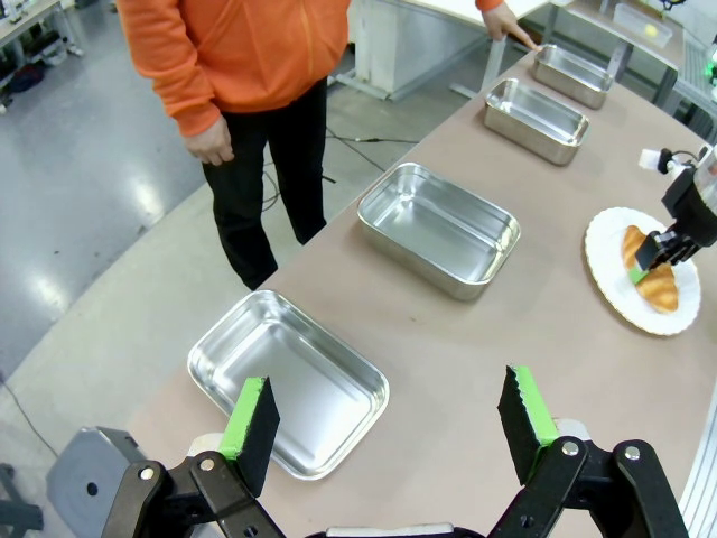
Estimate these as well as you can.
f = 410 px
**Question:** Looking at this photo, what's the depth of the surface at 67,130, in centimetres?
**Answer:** About 214.3 centimetres from the camera.

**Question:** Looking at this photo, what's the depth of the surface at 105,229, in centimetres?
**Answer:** About 169.2 centimetres from the camera.

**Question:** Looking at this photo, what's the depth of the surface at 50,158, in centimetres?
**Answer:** About 199.8 centimetres from the camera.

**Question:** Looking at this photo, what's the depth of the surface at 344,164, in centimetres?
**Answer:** About 188.1 centimetres from the camera.

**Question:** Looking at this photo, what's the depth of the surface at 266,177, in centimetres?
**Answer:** About 183.1 centimetres from the camera.

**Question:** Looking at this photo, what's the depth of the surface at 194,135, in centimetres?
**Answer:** About 69.1 centimetres from the camera.

